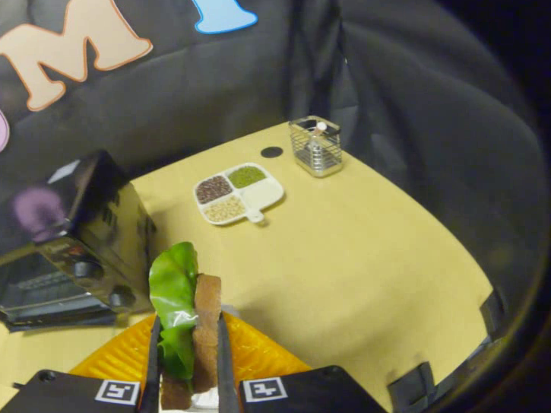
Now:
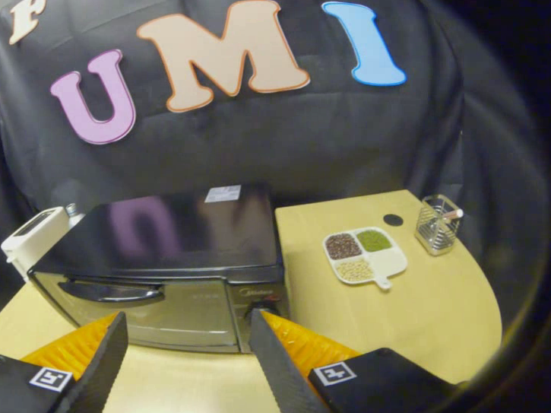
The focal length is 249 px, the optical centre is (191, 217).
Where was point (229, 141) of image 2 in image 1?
[91, 121]
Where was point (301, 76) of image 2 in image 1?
[143, 44]
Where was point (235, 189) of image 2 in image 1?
[74, 164]
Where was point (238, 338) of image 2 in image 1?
[97, 296]
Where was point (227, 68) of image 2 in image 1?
[72, 58]
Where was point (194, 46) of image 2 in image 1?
[39, 48]
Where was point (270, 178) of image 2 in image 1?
[141, 145]
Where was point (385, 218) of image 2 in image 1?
[263, 152]
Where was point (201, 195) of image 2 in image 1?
[49, 177]
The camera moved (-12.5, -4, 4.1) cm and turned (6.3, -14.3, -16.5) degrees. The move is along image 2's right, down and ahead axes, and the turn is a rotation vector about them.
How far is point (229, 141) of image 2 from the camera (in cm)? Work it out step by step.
Match in image 1: (91, 121)
Lens distortion: too large to triangulate
Estimated depth ≈ 59.6 cm
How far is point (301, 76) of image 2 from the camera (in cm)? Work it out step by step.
Match in image 1: (143, 44)
Lens distortion: too large to triangulate
Estimated depth ≈ 44.8 cm
